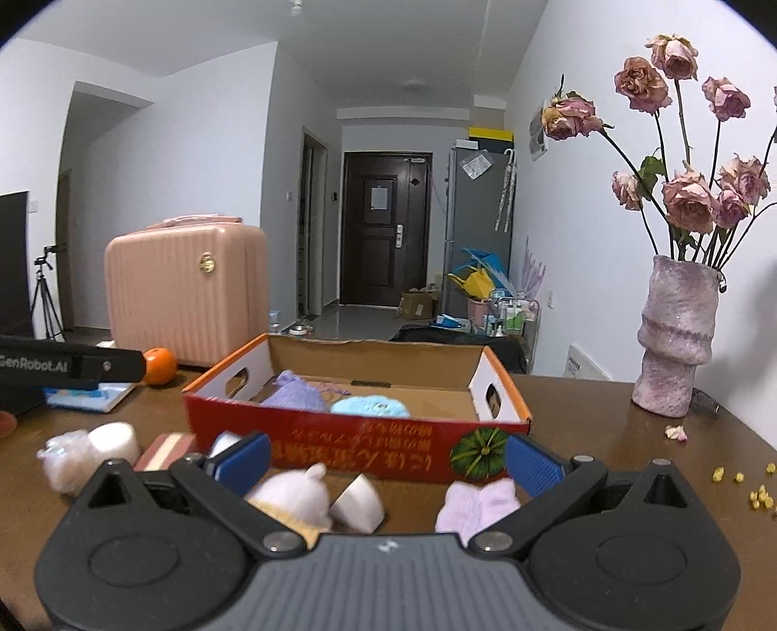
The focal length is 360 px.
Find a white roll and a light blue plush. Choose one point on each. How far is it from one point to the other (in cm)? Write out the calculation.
White roll: at (111, 439), depth ≈ 27.3 cm
Light blue plush: at (379, 404), depth ≈ 38.2 cm
Gap across the image ≈ 26.7 cm
Depth gap = 38.2 - 27.3 = 10.9 cm
Straight-line distance = sqrt(gap across the image^2 + depth gap^2) = sqrt(26.7^2 + 10.9^2) = 28.8 cm
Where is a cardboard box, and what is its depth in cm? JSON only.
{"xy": [462, 399], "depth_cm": 49.6}
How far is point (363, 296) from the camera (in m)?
4.92
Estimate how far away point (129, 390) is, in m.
0.44
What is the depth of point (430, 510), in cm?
28.2
